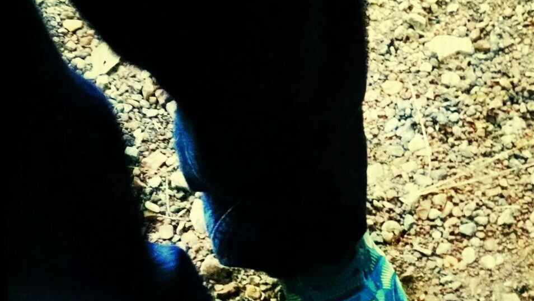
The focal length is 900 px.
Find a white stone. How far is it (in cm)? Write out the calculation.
Position in the image: (449, 46)
Opposite edges: (425, 46), (472, 46)
Span in the image = 472 - 425 = 47 px
Physical span: about 4.1 cm
Distance = focal length * physical span / span in the image = 900 * 4.1 / 47 = 78.5 cm
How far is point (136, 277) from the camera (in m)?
0.560
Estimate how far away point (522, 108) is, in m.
0.781
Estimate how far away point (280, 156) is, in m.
0.572
